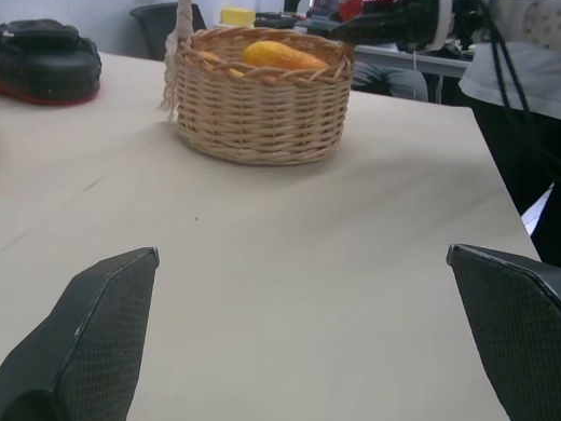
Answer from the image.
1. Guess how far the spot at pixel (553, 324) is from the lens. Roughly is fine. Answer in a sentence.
The distance between the lens and the spot at pixel (553, 324) is 7 cm.
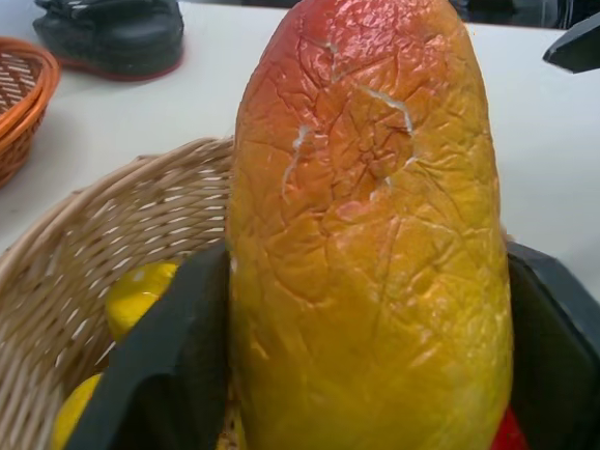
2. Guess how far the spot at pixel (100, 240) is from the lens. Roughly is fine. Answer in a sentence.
The distance between the lens and the spot at pixel (100, 240) is 20 cm.
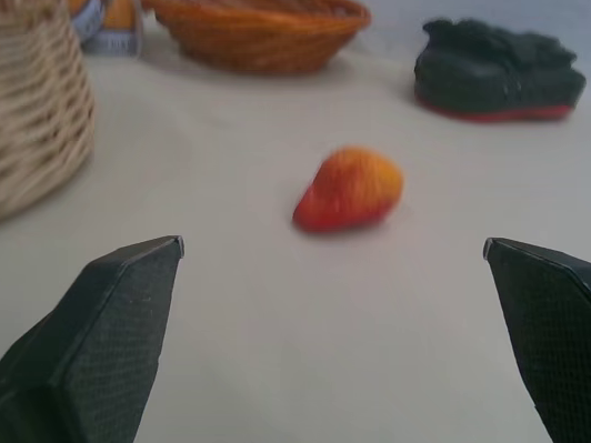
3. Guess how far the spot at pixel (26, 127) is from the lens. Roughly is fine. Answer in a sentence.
The distance between the lens and the spot at pixel (26, 127) is 22 cm.
